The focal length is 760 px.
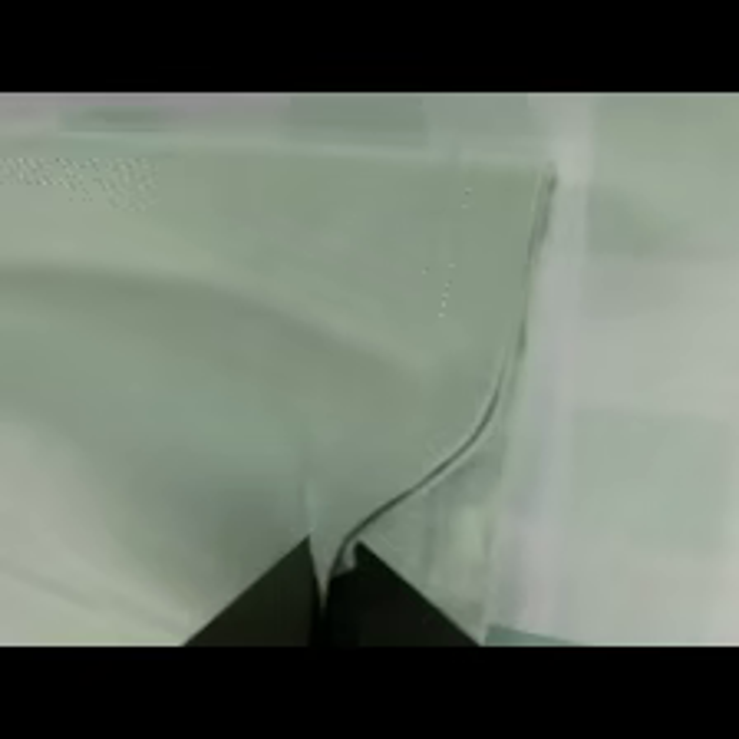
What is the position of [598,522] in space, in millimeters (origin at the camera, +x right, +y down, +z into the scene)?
(83, 34, 227)

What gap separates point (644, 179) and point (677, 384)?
54 millimetres

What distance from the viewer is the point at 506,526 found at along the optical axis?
0.241 meters

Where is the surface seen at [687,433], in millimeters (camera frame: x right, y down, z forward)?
(99, 6, 205)

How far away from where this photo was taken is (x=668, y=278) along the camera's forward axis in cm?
19.2

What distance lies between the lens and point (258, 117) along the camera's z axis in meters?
0.223

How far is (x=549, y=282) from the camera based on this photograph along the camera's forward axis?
0.206m

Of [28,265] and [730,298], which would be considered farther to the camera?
[28,265]

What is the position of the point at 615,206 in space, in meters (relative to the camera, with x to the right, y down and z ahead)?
(0.074, -0.051, 0.191)

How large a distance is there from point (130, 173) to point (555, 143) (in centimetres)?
13.3

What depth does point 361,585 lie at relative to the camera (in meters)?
0.159

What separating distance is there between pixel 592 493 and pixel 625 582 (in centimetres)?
3.1

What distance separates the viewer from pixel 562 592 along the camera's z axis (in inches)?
9.55

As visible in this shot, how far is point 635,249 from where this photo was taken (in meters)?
0.192

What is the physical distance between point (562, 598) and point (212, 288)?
0.151 metres

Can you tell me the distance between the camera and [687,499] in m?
0.213

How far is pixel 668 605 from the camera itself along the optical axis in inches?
9.00

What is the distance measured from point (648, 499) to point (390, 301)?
9.4cm

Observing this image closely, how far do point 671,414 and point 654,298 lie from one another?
0.033m

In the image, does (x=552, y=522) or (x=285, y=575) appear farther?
(x=552, y=522)
